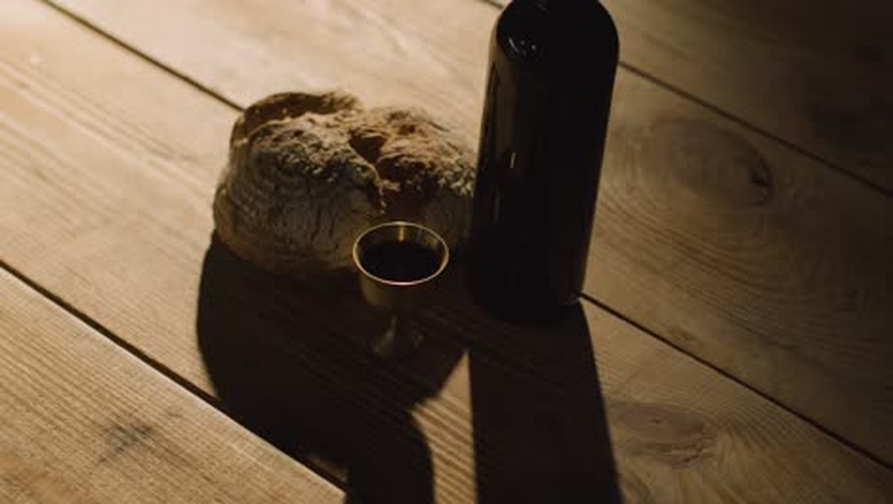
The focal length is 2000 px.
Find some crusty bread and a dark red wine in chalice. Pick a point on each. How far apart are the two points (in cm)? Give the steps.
Crusty bread: at (336, 180), depth ≈ 131.0 cm
Dark red wine in chalice: at (401, 260), depth ≈ 128.3 cm
Offset in the image plane ≈ 6.8 cm
Depth offset = 131.0 - 128.3 = 2.7 cm
Straight-line distance = sqrt(offset in the image plane^2 + depth offset^2) = sqrt(6.8^2 + 2.7^2) = 7.3 cm
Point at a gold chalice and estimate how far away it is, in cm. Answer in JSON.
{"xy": [399, 277], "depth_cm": 127.7}
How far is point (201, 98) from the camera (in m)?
1.519
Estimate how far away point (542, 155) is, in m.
1.254
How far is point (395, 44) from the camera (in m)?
1.597
